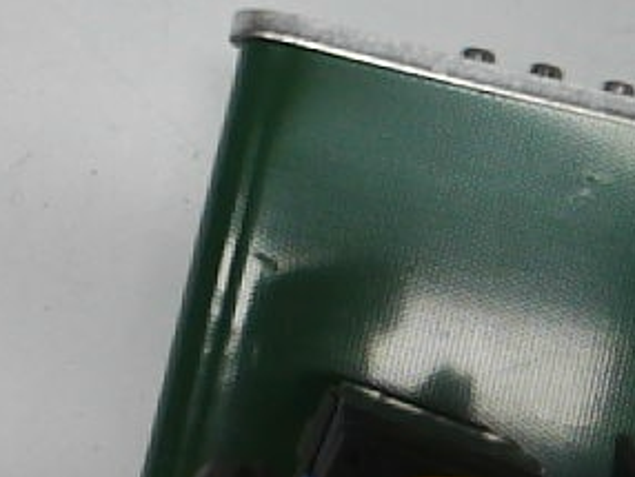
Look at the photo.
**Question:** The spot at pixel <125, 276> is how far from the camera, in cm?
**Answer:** Approx. 26.9 centimetres

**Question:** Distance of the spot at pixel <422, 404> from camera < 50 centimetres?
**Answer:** Yep

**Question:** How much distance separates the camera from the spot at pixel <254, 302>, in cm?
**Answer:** Approx. 20.0 centimetres

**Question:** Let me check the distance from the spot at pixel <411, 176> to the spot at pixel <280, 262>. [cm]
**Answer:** Approx. 2.9 centimetres

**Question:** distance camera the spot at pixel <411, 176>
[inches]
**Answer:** Approx. 7.9 inches

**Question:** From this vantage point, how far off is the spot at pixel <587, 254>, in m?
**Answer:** Approx. 0.199 metres

